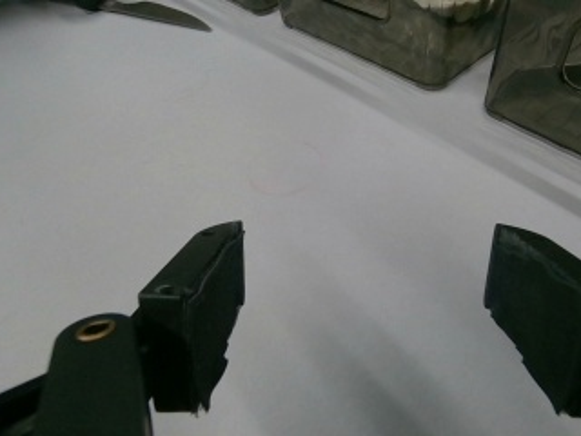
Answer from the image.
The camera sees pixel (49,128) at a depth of 275 millimeters.
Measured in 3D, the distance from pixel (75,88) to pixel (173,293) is 293 millimeters.
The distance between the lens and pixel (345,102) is 229 millimeters.
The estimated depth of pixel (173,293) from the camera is 66 millimeters.
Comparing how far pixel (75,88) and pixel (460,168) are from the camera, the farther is pixel (75,88).
